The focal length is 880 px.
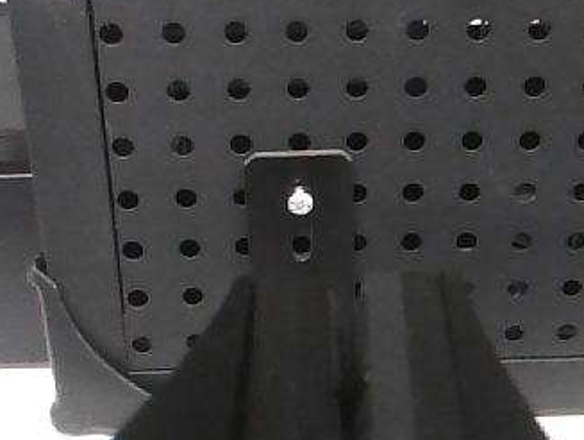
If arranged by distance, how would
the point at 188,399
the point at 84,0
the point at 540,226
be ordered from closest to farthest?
the point at 188,399, the point at 84,0, the point at 540,226

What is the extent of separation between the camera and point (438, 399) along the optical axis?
3.34 inches

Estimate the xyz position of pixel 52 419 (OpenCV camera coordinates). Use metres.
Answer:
(-0.072, 0.059, 0.284)

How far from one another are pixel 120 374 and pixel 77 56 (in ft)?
0.325

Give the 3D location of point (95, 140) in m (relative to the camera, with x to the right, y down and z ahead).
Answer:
(-0.053, -0.022, 0.240)

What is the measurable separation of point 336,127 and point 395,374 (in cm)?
15.3

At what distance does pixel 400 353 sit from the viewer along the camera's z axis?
0.302 ft

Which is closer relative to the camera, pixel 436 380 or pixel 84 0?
pixel 436 380

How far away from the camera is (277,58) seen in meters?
0.228

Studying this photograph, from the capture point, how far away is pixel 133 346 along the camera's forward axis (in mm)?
272

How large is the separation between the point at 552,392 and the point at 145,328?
0.125 metres

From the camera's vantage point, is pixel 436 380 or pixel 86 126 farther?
pixel 86 126

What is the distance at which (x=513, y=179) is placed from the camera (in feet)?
0.797

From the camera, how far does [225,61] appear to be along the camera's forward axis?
229 millimetres

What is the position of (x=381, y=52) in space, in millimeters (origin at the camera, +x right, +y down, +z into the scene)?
(23, -44, 226)

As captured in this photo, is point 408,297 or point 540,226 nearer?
point 408,297

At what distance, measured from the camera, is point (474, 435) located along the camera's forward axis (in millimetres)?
79

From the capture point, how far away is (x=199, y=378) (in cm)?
8.7

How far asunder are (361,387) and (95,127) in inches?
6.50

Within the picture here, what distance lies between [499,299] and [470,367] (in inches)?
6.98

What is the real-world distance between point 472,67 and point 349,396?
0.153m

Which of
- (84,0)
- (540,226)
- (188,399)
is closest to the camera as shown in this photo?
(188,399)

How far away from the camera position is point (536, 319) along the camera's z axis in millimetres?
265
